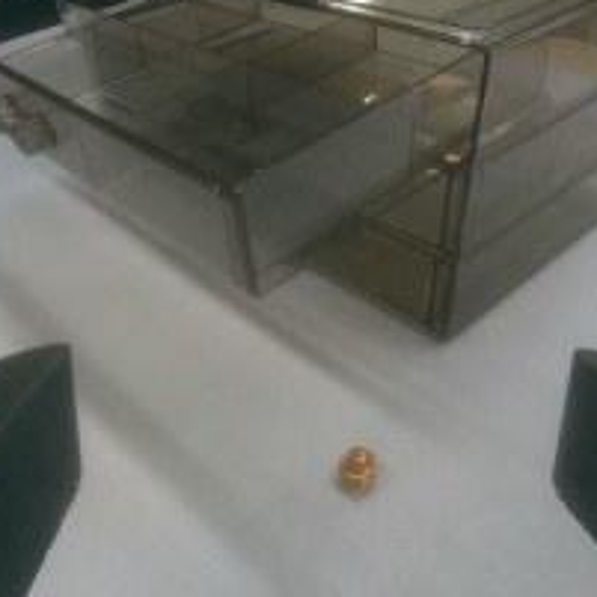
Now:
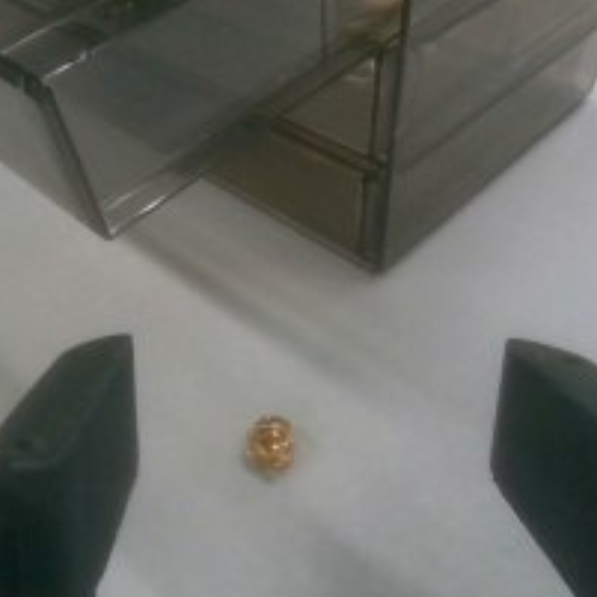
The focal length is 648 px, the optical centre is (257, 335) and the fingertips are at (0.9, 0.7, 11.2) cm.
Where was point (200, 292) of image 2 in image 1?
[294, 351]
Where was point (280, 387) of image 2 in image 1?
[361, 428]
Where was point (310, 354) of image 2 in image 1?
[387, 404]
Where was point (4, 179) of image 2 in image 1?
[126, 257]
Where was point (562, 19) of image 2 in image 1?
out of view
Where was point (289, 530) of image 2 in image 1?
[374, 541]
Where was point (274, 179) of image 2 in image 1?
[357, 263]
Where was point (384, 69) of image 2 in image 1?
[455, 181]
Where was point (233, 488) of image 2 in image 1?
[325, 505]
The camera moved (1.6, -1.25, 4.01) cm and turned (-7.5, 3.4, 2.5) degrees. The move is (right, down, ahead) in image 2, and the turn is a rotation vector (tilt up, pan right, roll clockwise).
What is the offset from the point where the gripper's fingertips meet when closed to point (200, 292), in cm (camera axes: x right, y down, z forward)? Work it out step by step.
In image 1: (294, 351)
Lens distortion: small
Without the rotation = (294, 351) rotated by (7.5, -3.4, -2.5) degrees = (254, 265)
Disparity in x = 254 - 200 = 54 px
Pixels from centre = 254 - 257 = -3 px
Depth = (focal length * move right - pixels from centre * move ahead) / disparity = (648 * 1.6 - (-3) * 4.01) / 54 = (1036.8 - (-12.03)) / 54 = 1048.83 / 54 = 19.4 cm
Right of the camera = (x - centre x) * depth / focal length = (200 - 257) * 19.4 / 648 = -1.7 cm
Down from the camera = (y - centre y) * depth / focal length = (292 - 335) * 19.4 / 648 = -1.3 cm
From the fingertips = (right, down, depth) - fingertips = (-1.7, -1.3, 19.4) - (0.9, 0.7, 11.2) = (-2.6, -2.0, 8.2) cm
Would the fingertips close on that exact spot? no
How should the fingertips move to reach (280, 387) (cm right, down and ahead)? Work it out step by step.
In image 1: (361, 428)
Lens distortion: small
Without the rotation = (361, 428) rotated by (7.5, -3.4, -2.5) degrees = (323, 338)
Disparity in y = 338 - 387 = -49 px
Pixels from centre = 338 - 335 = 3 px
Depth = (focal length * move down - pixels from centre * move ahead) / disparity = (648 * (-1.25) - 3 * 4.01) / (-49) = (-810 - 12.03) / (-49) = -822.03 / (-49) = 16.8 cm
Right of the camera = (x - centre x) * depth / focal length = (280 - 257) * 16.8 / 648 = 0.6 cm
Down from the camera = (y - centre y) * depth / focal length = (387 - 335) * 16.8 / 648 = 1.3 cm
From the fingertips = (right, down, depth) - fingertips = (0.6, 1.3, 16.8) - (0.9, 0.7, 11.2) = (-0.3, 0.6, 5.6) cm
Would the fingertips close on that exact spot? no
